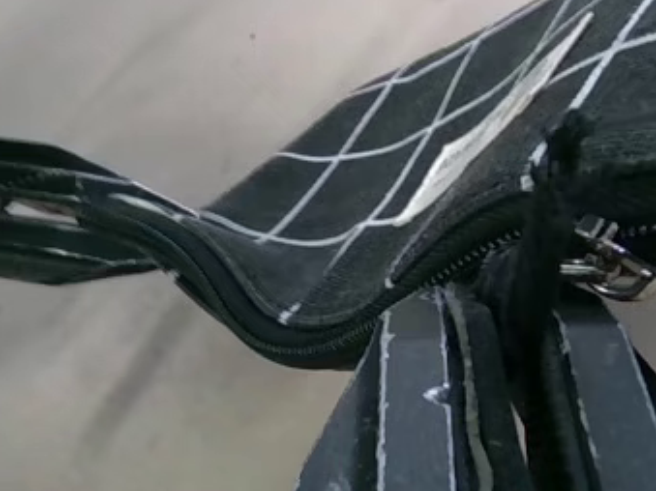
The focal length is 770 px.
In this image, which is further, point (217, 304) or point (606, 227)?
point (217, 304)

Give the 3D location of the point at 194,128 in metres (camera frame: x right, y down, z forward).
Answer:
(-0.051, -0.046, 0.304)

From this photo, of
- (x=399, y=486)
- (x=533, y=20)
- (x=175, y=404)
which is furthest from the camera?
(x=175, y=404)

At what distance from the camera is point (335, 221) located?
170 millimetres

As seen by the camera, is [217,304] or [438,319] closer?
[438,319]

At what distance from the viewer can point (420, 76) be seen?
0.21 meters

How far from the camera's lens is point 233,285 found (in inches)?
6.03

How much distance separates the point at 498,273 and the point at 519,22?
0.369 feet

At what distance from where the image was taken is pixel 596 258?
0.08 m

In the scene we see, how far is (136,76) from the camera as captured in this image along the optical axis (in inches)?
13.88

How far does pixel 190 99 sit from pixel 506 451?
0.900 ft

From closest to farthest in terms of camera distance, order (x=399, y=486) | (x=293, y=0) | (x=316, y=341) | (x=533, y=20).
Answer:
(x=399, y=486)
(x=316, y=341)
(x=533, y=20)
(x=293, y=0)

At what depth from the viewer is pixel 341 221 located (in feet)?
0.55

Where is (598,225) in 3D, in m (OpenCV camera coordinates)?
(0.029, -0.002, 0.080)

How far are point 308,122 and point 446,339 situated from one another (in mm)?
203

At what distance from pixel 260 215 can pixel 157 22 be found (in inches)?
8.21

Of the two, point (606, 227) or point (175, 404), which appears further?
point (175, 404)

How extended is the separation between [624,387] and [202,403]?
0.605 ft

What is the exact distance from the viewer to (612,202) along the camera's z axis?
0.08 metres

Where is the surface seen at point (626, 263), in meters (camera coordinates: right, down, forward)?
(0.033, 0.002, 0.081)

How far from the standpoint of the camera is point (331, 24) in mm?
294

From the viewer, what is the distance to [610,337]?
7.3 cm
